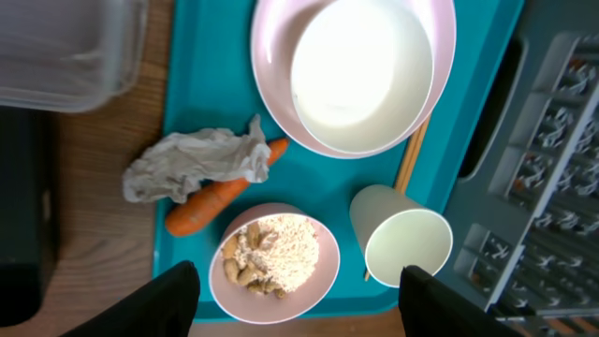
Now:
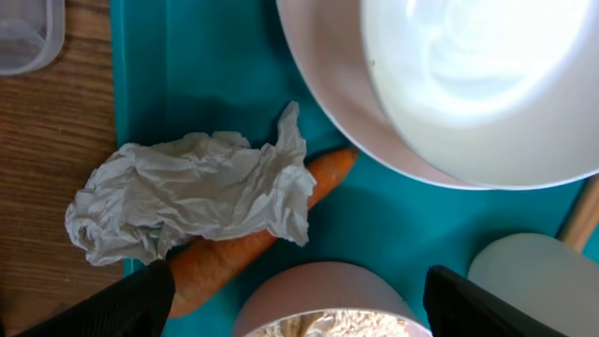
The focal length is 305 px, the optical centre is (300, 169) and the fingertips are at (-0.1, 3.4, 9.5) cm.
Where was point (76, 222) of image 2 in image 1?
[136, 177]
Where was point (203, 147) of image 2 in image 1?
[214, 135]
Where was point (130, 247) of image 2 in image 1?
[166, 192]
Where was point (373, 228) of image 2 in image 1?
[298, 183]
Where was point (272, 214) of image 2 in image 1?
[251, 166]
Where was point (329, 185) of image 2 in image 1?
[276, 156]
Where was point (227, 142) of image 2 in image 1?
[224, 133]
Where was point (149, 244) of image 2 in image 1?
[176, 190]
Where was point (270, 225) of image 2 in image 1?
[248, 173]
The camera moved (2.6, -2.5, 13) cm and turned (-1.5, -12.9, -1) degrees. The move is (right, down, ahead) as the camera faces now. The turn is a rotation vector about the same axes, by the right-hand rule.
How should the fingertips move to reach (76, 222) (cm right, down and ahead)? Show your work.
In image 1: (136, 177)
Lens distortion: small
Corrected for the turn = (136, 177) rotated by (1.5, 12.9, 1) degrees = (216, 167)
Disparity in x = 216 - 76 = 140 px
Pixels from centre = 216 - 300 = -84 px
Depth = (focal length · move right - pixels from centre · move ahead) / disparity = (305 · 2.6 - (-84) · 13) / 140 = (793 - (-1092)) / 140 = 1885 / 140 = 13.5 cm
Right of the camera ≈ -10.1 cm
Down from the camera ≈ 2.4 cm
From the fingertips = (right, down, depth) - fingertips = (-10.1, 2.4, 13.5) - (-0.1, 3.4, 9.5) = (-10.0, -1.0, 4.0) cm
Between the fingers? no
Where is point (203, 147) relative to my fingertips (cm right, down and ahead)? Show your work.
In image 1: (214, 135)
Lens distortion: small
Corrected for the turn = (214, 135) rotated by (1.5, 12.9, 1) degrees = (285, 127)
Disparity in x = 285 - 203 = 82 px
Pixels from centre = 285 - 300 = -15 px
Depth = (focal length · move right - pixels from centre · move ahead) / disparity = (305 · 2.6 - (-15) · 13) / 82 = (793 - (-195)) / 82 = 988 / 82 = 12.0 cm
Right of the camera = (x - centre x) · depth / focal length = (203 - 300) · 12.0 / 305 = -3.8 cm
Down from the camera = (y - centre y) · depth / focal length = (147 - 169) · 12.0 / 305 = -0.9 cm
From the fingertips = (right, down, depth) - fingertips = (-3.8, -0.9, 12.0) - (-0.1, 3.4, 9.5) = (-3.7, -4.3, 2.5) cm
Between the fingers? no
